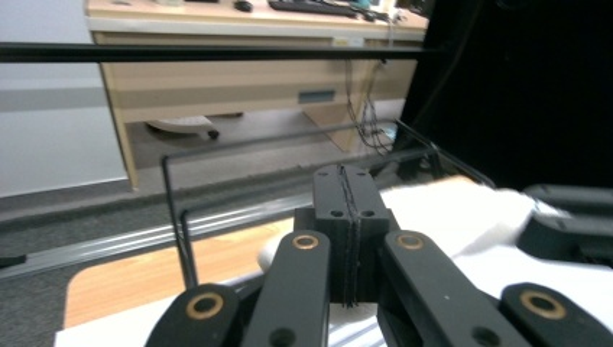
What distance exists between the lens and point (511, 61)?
1.32 meters

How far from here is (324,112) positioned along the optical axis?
2.02m

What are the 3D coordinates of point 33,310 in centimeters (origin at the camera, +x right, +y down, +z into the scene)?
(-83.0, 41.4, 94.7)

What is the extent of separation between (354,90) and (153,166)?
111.0cm

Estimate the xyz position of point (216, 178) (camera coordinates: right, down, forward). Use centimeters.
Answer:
(-44.9, 2.4, 155.0)

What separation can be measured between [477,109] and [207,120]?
142.3 centimetres

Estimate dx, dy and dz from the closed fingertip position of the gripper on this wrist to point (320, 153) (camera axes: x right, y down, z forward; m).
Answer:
(0.068, -0.125, 1.756)

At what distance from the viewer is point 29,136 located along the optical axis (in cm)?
109.3

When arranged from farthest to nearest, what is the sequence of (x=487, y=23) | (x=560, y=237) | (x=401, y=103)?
(x=401, y=103)
(x=487, y=23)
(x=560, y=237)

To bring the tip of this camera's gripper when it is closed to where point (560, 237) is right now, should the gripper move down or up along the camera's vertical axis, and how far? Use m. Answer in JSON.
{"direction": "down", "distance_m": 0.020}

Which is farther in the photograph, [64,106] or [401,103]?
[401,103]

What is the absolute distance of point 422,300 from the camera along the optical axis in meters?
0.05

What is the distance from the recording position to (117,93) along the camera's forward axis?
46.19 inches

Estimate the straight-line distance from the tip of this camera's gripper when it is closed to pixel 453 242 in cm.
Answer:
5.8

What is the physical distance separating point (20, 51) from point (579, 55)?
167.3cm

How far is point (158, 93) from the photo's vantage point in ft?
4.09

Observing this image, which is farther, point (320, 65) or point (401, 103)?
point (401, 103)

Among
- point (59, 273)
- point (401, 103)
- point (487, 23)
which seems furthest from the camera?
point (401, 103)

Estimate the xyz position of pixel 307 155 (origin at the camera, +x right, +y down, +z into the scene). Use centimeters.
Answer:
(0.1, -10.7, 184.1)

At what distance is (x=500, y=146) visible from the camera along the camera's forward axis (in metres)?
1.40

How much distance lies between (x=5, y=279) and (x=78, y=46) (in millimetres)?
810

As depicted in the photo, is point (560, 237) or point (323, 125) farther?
point (323, 125)

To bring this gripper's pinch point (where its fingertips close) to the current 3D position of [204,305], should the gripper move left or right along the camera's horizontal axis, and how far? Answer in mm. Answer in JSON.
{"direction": "left", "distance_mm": 28}

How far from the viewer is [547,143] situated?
122.0 centimetres

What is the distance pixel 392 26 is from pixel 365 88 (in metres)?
0.33

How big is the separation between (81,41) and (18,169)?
0.55 m

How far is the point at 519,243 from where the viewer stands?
14.7 cm
